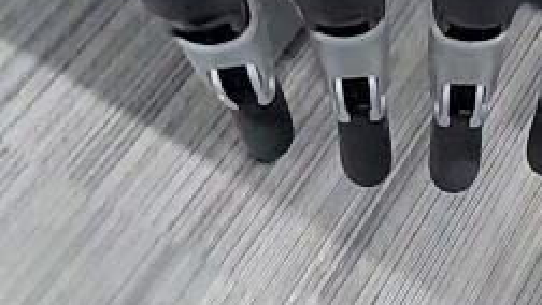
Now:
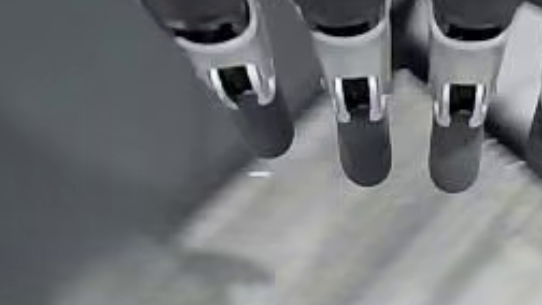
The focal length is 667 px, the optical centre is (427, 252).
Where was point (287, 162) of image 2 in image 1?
out of view
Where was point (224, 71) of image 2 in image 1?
on the gripper
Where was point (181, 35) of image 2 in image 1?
on the gripper
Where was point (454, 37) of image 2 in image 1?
on the gripper
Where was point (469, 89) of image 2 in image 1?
on the gripper
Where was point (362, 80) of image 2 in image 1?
on the gripper
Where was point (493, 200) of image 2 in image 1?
out of view
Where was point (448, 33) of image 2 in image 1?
on the gripper
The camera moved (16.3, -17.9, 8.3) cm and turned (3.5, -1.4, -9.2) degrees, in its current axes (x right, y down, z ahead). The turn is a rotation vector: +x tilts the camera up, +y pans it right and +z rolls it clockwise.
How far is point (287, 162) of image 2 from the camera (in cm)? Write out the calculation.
In image 1: out of view, so can't triangulate
Depth by eye ≈ 70.4 cm
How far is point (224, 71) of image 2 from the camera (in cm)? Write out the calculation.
In image 1: it moves with the camera, so can't triangulate
Depth by eye ≈ 14.0 cm
